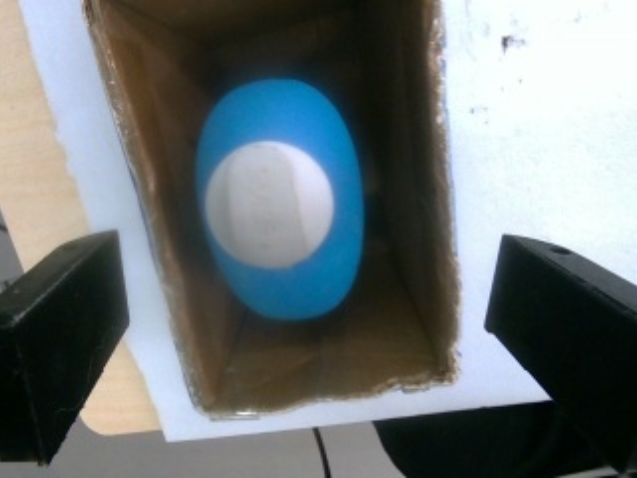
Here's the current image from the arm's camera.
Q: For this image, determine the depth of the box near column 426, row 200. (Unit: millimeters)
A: It's about 139 millimeters away.
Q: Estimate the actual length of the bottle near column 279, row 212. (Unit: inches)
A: About 3.1 inches.
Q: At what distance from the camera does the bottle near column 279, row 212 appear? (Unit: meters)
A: The depth is 0.104 meters.
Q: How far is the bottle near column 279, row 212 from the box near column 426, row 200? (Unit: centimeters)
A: 6.0 centimeters
